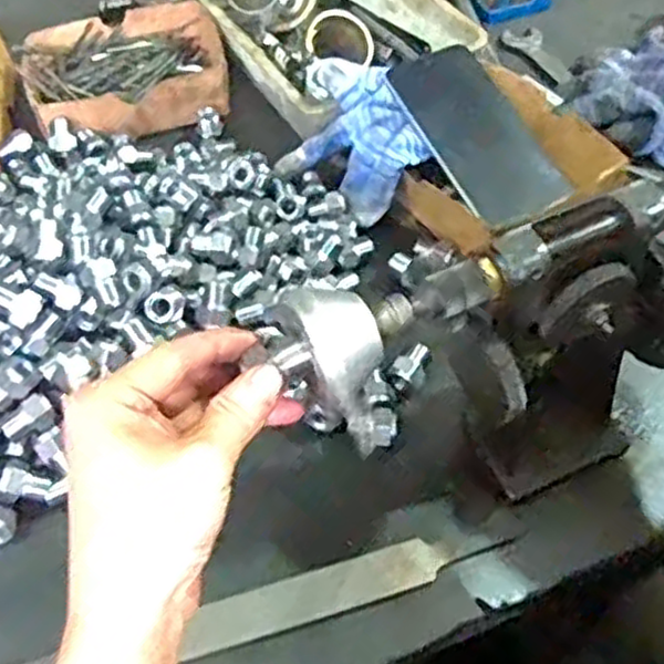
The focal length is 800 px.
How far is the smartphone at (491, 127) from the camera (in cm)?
59.1
